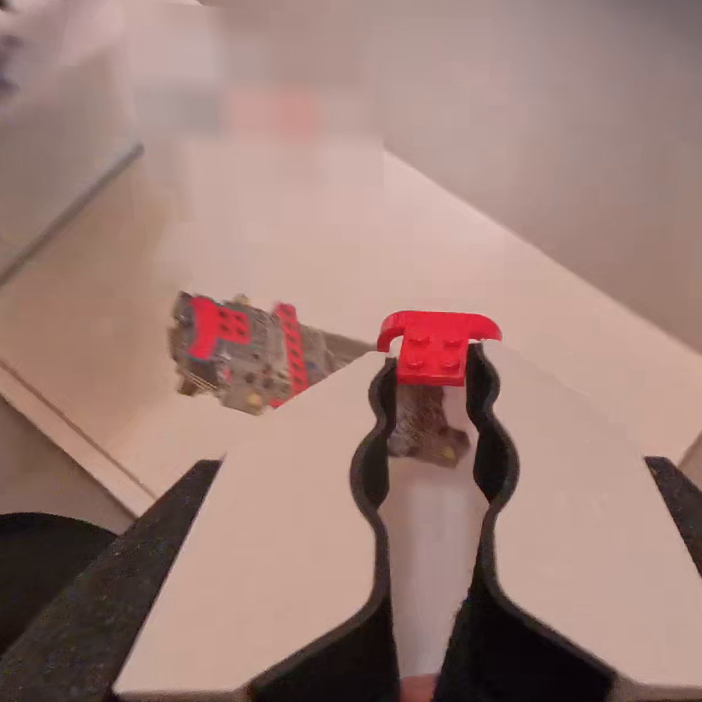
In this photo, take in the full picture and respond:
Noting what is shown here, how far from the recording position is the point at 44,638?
72 mm

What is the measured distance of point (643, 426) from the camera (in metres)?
0.152

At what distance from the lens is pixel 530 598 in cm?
6.7

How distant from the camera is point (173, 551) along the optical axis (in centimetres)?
8.1

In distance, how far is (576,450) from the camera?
0.090 m

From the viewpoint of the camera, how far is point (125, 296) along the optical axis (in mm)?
192

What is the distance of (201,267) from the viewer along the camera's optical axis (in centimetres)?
19.1

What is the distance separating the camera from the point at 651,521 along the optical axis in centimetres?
7.6

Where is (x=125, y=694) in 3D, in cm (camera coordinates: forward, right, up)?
(6.4, -2.3, -3.6)

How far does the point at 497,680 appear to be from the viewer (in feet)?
0.227
